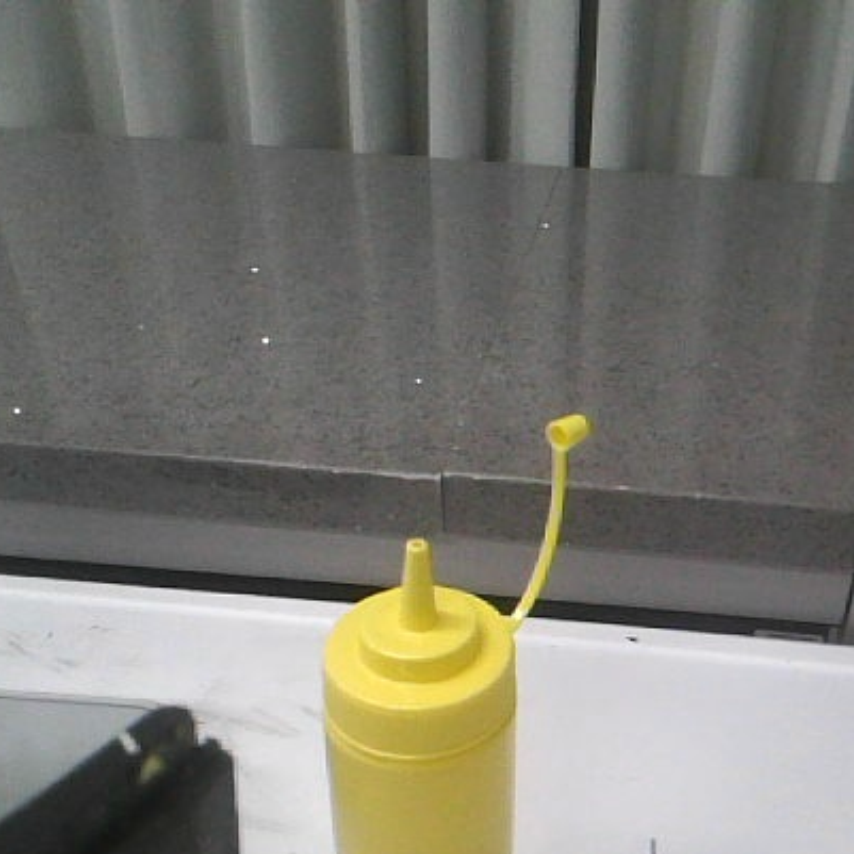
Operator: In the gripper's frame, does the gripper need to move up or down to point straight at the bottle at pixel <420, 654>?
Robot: down
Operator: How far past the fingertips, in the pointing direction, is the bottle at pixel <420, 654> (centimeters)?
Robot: ~17.5 centimeters
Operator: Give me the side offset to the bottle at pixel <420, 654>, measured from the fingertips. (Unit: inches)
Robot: 1.6 inches left
